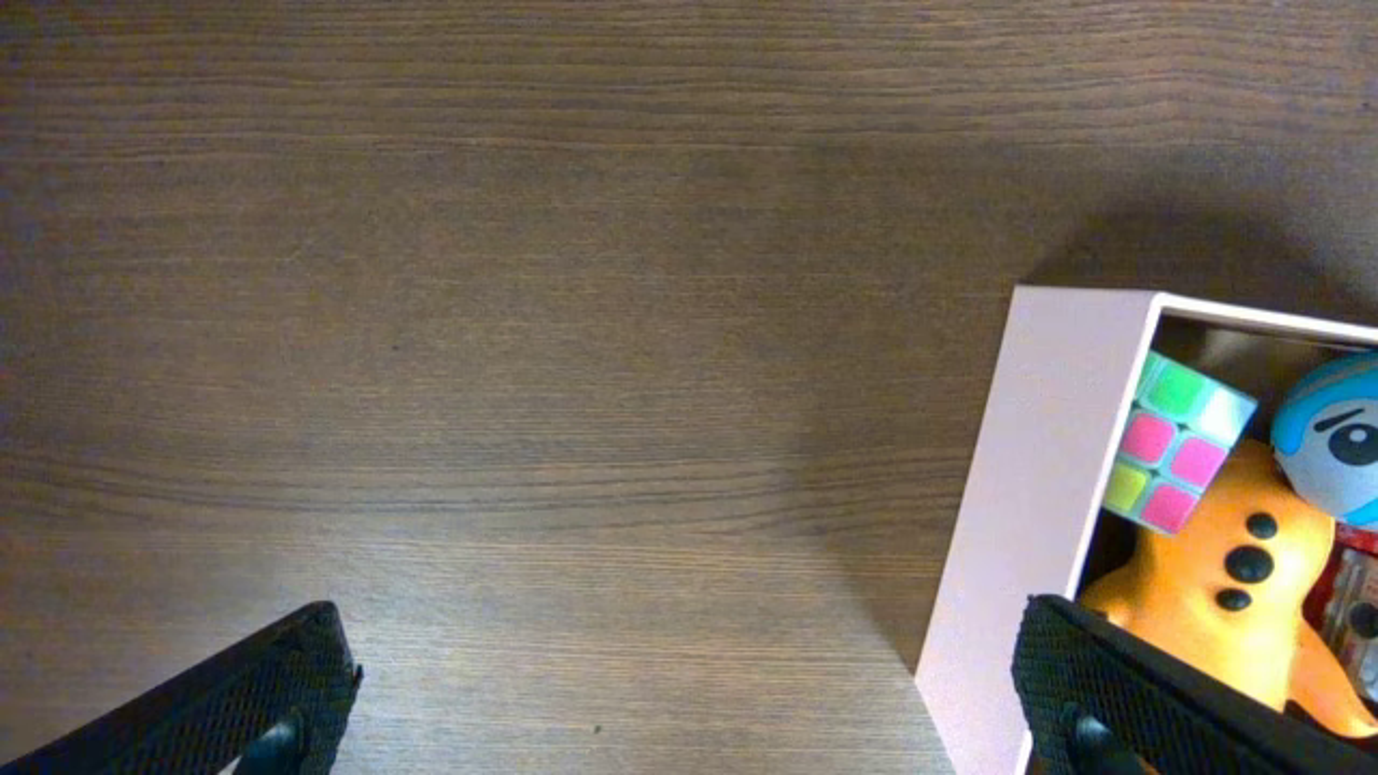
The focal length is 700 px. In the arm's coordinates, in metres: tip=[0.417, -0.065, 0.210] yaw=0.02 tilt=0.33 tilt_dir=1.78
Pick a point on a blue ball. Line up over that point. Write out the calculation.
Blue ball: at (1327, 416)
Spot straight below the gripper: (722, 402)
Gap right in the picture ≈ 0.200 m
Gap up in the picture ≈ 0.009 m
Picture right, in the arm's axes = (cos(yaw), sin(yaw)) = (cos(0.02), sin(0.02)) = (1.000, 0.020)
Picture up, in the arm's axes = (-sin(yaw), cos(yaw)) = (-0.020, 1.000)
Move = gap right × picture right + gap up × picture up = 0.200 × (1.000, 0.020) + 0.009 × (-0.020, 1.000) = (0.200, 0.013) m
Goal = tip + move = (0.417, -0.065) + (0.200, 0.013) = (0.617, -0.052) m
Distance to move = √(0.200² + 0.013²) = 0.200 m
Lined up to begin with (within 0.02 m)? 0.200 ≥ 0.02, so no
